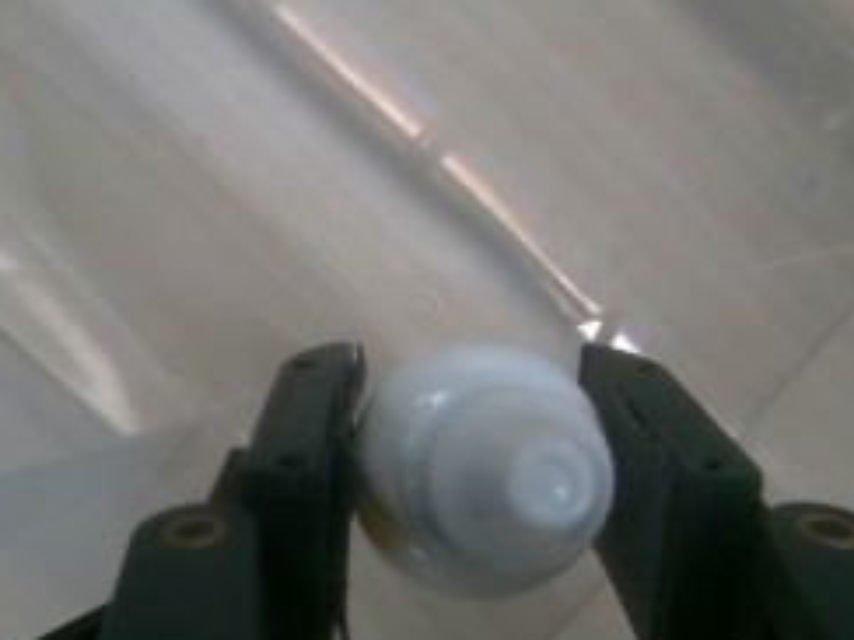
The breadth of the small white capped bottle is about 0.03 metres.
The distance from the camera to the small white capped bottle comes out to 0.07 metres.
